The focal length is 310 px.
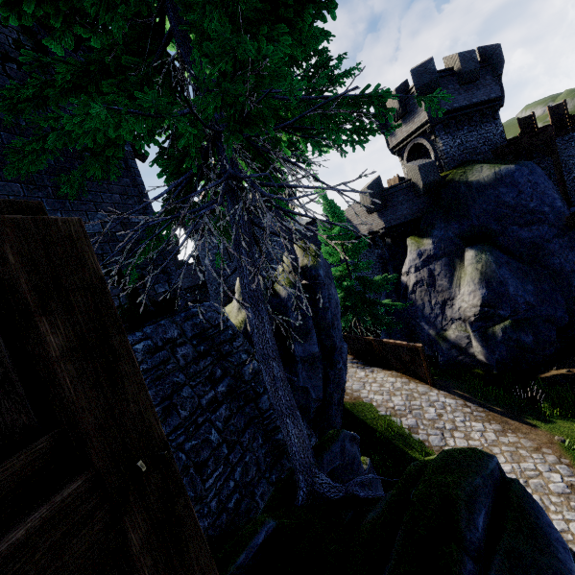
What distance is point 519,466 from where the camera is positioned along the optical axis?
368 inches

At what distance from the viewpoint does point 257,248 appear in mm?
4722

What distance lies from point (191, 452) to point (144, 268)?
3543 millimetres

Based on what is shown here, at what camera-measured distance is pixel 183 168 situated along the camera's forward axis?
4.32 meters

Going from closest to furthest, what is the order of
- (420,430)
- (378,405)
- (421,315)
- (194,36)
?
(194,36) < (420,430) < (378,405) < (421,315)

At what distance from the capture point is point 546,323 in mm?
14794

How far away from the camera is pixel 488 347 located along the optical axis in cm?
1553

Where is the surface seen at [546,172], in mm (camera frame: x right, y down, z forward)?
(18542, -8229, 21787)

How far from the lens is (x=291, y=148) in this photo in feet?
32.7

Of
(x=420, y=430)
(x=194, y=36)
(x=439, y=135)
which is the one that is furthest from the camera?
(x=439, y=135)

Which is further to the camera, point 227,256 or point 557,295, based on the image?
point 227,256

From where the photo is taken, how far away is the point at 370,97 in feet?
9.12

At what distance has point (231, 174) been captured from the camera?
357 cm

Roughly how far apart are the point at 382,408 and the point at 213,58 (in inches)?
522

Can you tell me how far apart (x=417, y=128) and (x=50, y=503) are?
83.1 feet

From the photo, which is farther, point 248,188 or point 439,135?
point 439,135

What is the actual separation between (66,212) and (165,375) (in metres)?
3.13

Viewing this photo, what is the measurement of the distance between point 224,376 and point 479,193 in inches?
736

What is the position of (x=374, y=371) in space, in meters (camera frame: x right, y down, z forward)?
(4.44, 4.30, 15.62)

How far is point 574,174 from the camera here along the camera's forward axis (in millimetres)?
21355

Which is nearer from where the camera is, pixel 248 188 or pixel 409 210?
pixel 248 188

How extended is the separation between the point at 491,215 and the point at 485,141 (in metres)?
6.92

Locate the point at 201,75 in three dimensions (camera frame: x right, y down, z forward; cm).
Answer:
(-97, -237, 342)
